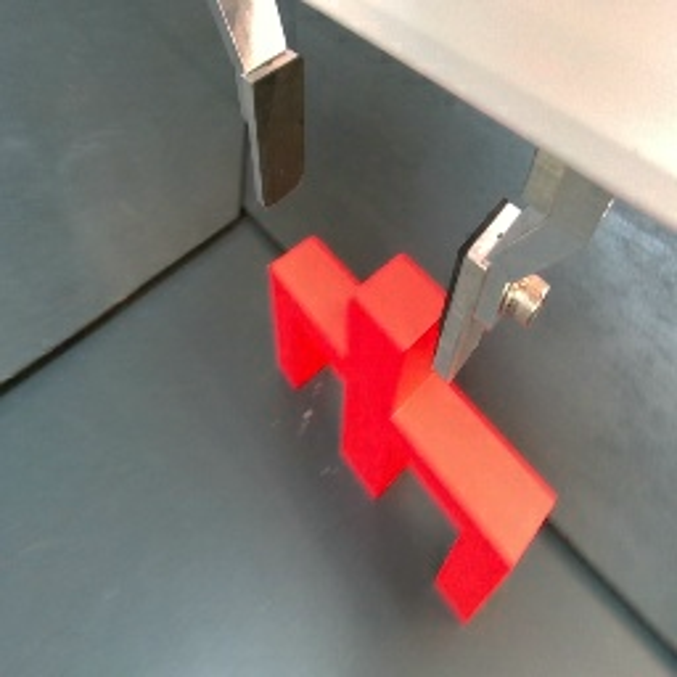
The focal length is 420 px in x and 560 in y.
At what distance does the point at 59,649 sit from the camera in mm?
195

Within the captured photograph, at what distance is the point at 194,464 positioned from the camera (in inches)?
9.54

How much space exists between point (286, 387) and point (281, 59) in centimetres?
17.2

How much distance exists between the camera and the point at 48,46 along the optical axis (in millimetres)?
268

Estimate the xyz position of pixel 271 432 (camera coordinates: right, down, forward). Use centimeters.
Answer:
(-3.6, 4.2, 25.4)

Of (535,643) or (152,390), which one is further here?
(152,390)

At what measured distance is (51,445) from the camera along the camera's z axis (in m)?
0.246

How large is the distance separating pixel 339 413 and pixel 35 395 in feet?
0.639

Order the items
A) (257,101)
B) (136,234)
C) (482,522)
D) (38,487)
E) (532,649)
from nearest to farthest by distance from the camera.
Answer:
(257,101), (482,522), (532,649), (38,487), (136,234)

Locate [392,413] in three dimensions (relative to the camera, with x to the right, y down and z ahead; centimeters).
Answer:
(2.7, 2.4, 18.3)

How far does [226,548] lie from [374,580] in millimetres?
79

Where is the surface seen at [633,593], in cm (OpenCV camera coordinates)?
(14.8, 9.3, 20.1)

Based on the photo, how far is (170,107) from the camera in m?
0.310

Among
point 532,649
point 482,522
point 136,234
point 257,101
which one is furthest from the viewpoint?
point 136,234

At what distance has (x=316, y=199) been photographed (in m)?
0.307

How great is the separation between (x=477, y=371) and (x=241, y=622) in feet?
0.536

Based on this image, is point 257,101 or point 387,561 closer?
point 257,101

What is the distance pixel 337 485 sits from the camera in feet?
0.782

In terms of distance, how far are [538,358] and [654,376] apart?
52mm

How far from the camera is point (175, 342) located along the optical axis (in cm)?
28.6

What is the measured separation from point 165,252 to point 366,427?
19.3 cm

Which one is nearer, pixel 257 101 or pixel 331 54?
pixel 257 101

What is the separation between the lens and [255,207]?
34.1cm
